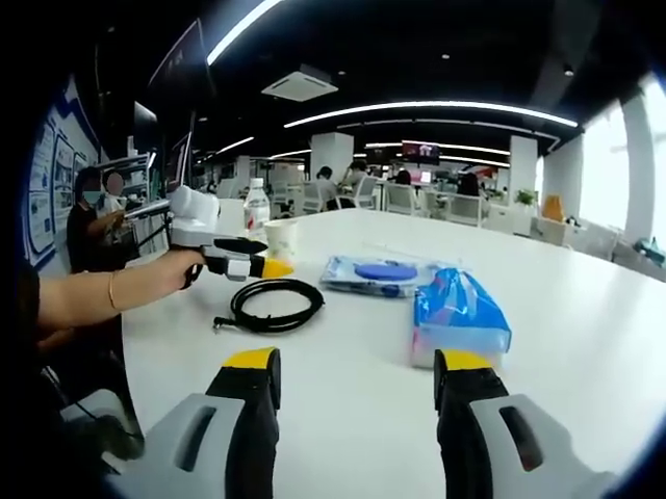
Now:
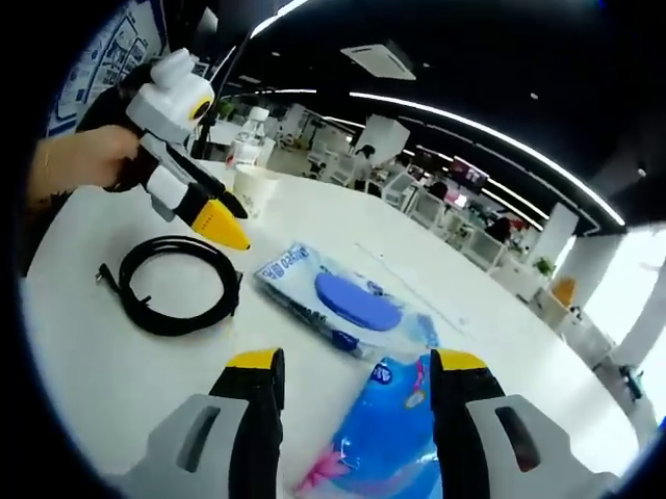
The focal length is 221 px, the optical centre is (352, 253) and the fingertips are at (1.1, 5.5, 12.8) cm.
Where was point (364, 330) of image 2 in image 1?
[399, 281]
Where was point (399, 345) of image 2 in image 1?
[423, 280]
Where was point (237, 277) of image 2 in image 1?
[313, 286]
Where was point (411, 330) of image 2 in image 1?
[426, 273]
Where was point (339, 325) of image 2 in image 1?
[385, 283]
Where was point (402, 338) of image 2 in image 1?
[423, 277]
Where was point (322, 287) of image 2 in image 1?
[361, 272]
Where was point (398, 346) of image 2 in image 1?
[422, 281]
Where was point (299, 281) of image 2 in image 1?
[346, 274]
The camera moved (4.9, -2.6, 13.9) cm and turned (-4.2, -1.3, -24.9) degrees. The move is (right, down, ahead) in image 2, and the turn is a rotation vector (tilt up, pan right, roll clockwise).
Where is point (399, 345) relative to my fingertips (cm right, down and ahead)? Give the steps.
Same point in image 1: (423, 280)
Lens distortion: too large to triangulate
Estimated depth ≈ 20.0 cm
Right of the camera ≈ 4.6 cm
Down from the camera ≈ 9.1 cm
Offset = (right, down, depth) - fingertips = (4.6, 9.1, 20.0) - (1.1, 5.5, 12.8) = (3.5, 3.6, 7.2) cm
Would closing now pinch that exact spot? no
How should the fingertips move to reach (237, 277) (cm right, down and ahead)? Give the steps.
Same point in image 1: (313, 286)
Lens distortion: too large to triangulate
Estimated depth ≈ 20.3 cm
Right of the camera ≈ -11.7 cm
Down from the camera ≈ 2.4 cm
Offset = (right, down, depth) - fingertips = (-11.7, 2.4, 20.3) - (1.1, 5.5, 12.8) = (-12.8, -3.1, 7.5) cm
Would closing now pinch that exact spot? no
